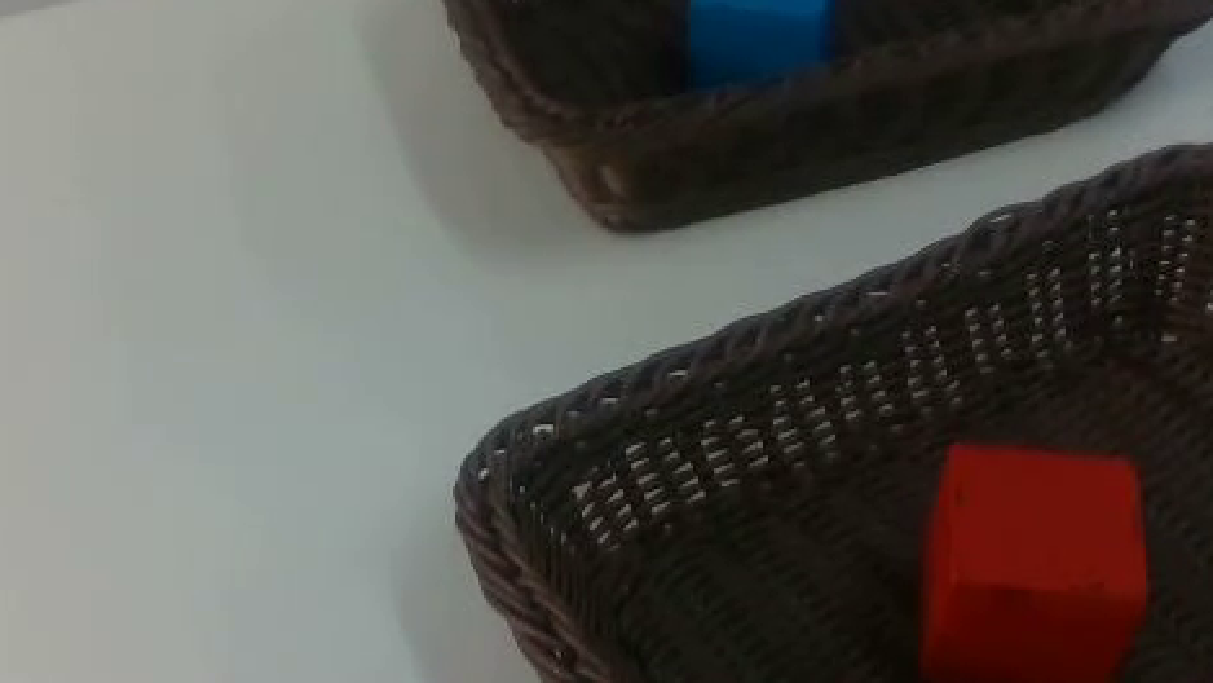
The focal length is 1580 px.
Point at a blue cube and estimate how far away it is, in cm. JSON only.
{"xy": [761, 1], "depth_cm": 57.8}
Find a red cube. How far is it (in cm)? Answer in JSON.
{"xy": [1033, 573], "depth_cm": 41.4}
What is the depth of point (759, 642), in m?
0.47
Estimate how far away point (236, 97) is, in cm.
67.6
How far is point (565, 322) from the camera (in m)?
0.57
